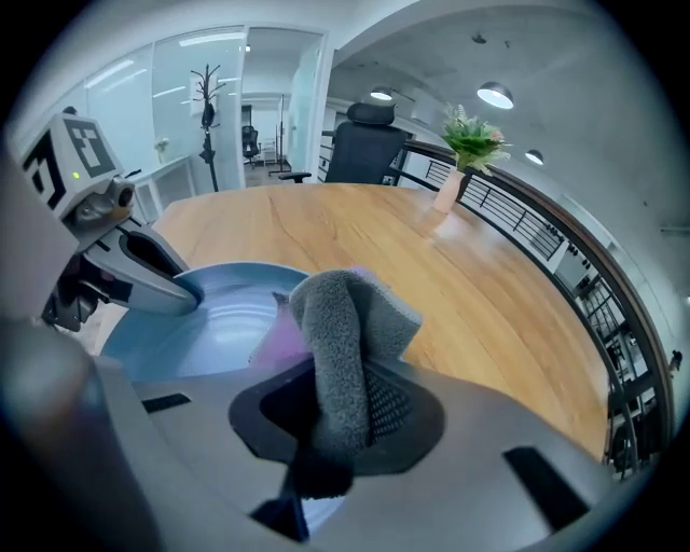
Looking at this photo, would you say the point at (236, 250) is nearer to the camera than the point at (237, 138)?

yes

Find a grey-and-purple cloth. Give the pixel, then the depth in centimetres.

(339, 334), 8 centimeters

